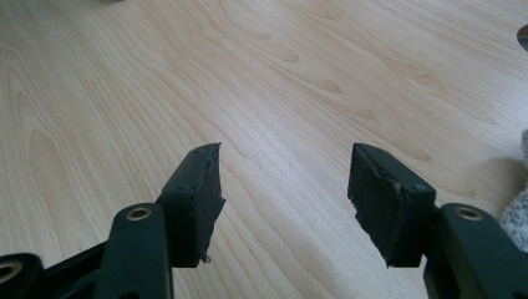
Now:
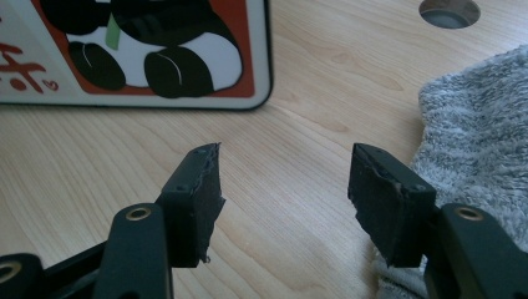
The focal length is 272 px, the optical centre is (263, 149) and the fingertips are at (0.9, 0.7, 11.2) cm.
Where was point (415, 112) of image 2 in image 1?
[510, 151]
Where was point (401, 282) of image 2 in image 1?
out of view
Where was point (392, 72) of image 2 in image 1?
[484, 103]
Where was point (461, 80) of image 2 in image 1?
out of view
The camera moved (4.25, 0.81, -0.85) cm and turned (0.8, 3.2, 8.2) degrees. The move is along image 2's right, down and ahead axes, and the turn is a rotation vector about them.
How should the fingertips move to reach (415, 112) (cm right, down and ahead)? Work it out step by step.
Match in image 1: (510, 151)
Lens distortion: small
Corrected for the turn = (510, 151) rotated by (-0.8, -3.2, -8.2) degrees = (482, 122)
Parallax in x = 482 − 415 = 67 px
Pixels from centre = 482 − 263 = 219 px
Depth = (focal length × move right − pixels from centre × move ahead) ÷ parallax = (272 × 4.25 − 219 × (-0.85)) ÷ 67 = (1156 − (-186.15)) ÷ 67 = 1342.15 ÷ 67 = 20.0 cm
Right of the camera = (x − centre x) × depth ÷ focal length = (415 − 263) × 20.0 ÷ 272 = 11.2 cm
Down from the camera = (y − centre y) × depth ÷ focal length = (112 − 149) × 20.0 ÷ 272 = -2.7 cm
From the fingertips = (right, down, depth) − fingertips = (11.2, -2.7, 20.0) − (0.9, 0.7, 11.2) = (10.3, -3.4, 8.8) cm
Between the fingers? no
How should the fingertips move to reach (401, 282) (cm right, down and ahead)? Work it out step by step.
Match in image 1: out of view, so can't triangulate
Depth by eye ≈ 12.5 cm
Right of the camera = (x − centre x) × depth ÷ focal length = (401 − 263) × 12.5 ÷ 272 = 6.3 cm
Down from the camera = (y − centre y) × depth ÷ focal length = (282 − 149) × 12.5 ÷ 272 = 6.1 cm
From the fingertips = (right, down, depth) − fingertips = (6.3, 6.1, 12.5) − (0.9, 0.7, 11.2) = (5.4, 5.4, 1.3) cm
Between the fingers? no
